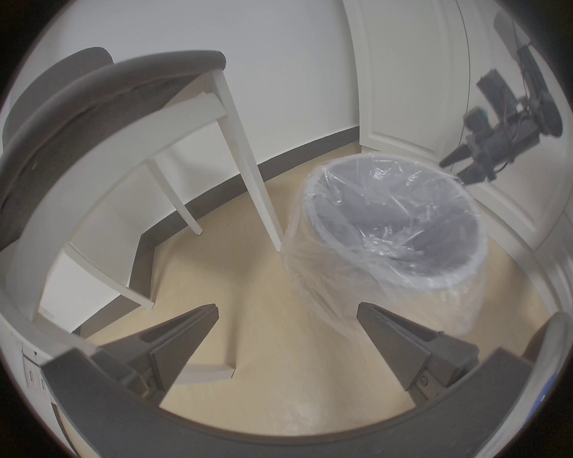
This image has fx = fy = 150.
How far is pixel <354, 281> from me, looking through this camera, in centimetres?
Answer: Approximately 12.8 centimeters.
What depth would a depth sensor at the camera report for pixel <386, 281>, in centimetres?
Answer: Approximately 10.8 centimeters.
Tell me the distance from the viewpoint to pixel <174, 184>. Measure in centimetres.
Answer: Approximately 52.4 centimeters.
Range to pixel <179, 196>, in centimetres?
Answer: Approximately 56.2 centimeters.
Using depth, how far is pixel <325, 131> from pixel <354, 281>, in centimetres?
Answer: Approximately 84.1 centimeters.
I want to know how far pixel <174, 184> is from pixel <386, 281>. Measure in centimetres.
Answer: Approximately 71.2 centimeters.
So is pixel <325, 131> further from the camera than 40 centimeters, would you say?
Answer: Yes.
